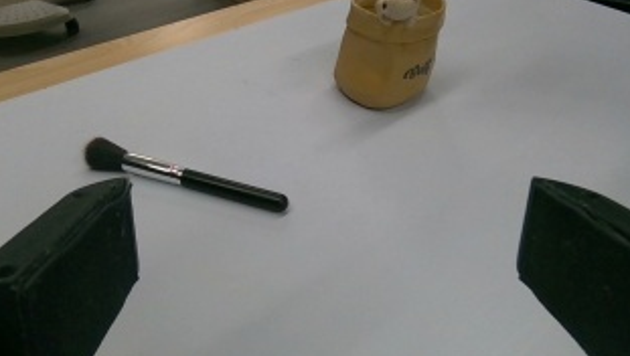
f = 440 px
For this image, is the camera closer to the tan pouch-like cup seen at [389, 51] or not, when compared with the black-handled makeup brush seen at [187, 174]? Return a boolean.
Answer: false
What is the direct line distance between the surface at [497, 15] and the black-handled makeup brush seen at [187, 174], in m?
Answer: 0.419 m
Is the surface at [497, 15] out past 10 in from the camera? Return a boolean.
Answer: true
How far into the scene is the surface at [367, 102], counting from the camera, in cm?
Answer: 36.4 cm
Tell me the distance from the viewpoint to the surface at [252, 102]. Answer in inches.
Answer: 14.6 in
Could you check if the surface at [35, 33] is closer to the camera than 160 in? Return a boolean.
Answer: true
